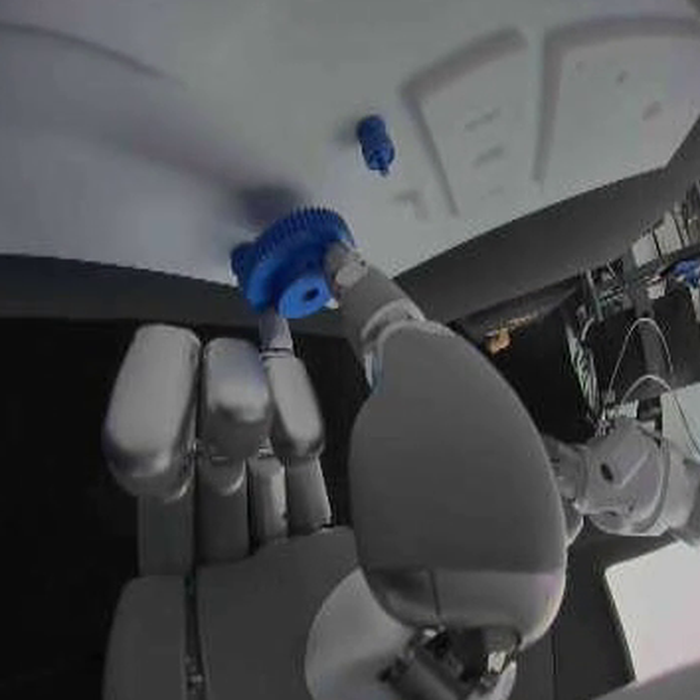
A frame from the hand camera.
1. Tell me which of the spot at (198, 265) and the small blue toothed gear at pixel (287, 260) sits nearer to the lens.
the small blue toothed gear at pixel (287, 260)
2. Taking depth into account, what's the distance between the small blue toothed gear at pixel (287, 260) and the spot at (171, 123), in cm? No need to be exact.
That's roughly 7 centimeters.
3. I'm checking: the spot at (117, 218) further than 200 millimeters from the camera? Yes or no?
No.
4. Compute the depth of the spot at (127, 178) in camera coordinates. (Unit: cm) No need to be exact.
Around 8 centimeters.
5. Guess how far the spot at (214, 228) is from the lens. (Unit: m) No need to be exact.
The depth is 0.13 meters.
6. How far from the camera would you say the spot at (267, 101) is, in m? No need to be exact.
Looks like 0.08 meters.
